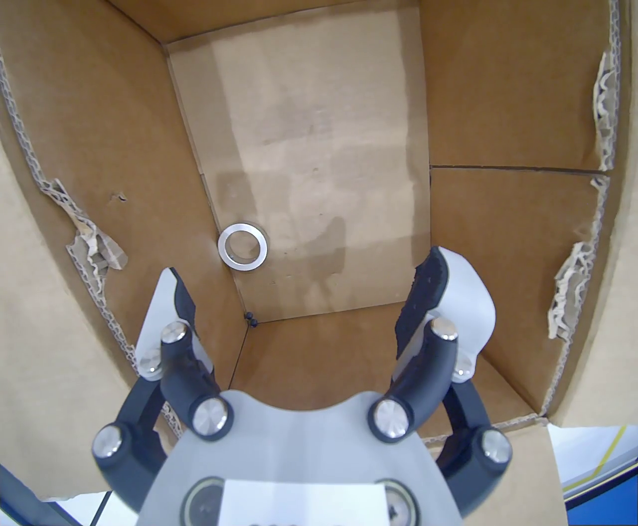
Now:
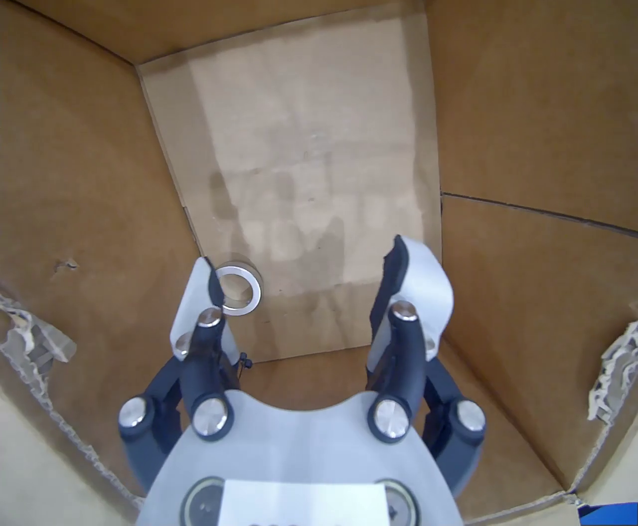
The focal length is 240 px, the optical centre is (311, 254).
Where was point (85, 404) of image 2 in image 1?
[130, 311]
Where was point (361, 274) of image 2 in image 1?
[358, 239]
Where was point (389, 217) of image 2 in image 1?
[384, 187]
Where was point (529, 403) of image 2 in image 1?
[503, 340]
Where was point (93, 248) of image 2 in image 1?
[136, 190]
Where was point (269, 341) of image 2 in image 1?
[274, 302]
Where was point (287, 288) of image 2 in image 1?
[292, 251]
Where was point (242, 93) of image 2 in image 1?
[257, 71]
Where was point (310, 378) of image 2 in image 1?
[311, 333]
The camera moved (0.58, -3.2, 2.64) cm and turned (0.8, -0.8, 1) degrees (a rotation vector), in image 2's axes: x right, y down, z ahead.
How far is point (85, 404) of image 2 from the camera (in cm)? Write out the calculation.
Match in image 1: (130, 311)
Lens distortion: too large to triangulate
Depth by eye ~ 9.6 cm
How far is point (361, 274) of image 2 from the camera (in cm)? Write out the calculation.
Match in image 1: (358, 239)
Lens distortion: small
Without the rotation = (358, 239) rotated by (-0.8, 0.8, -1) degrees = (361, 241)
Disparity in y = 241 - 274 = -33 px
Pixels from centre = 241 - 254 = -13 px
Depth = (focal length * move down - pixels from centre * move ahead) / disparity = (240 * (-3.2) - (-13) * 2.64) / (-33) = (-768 - (-34.32)) / (-33) = -733.68 / (-33) = 22.2 cm
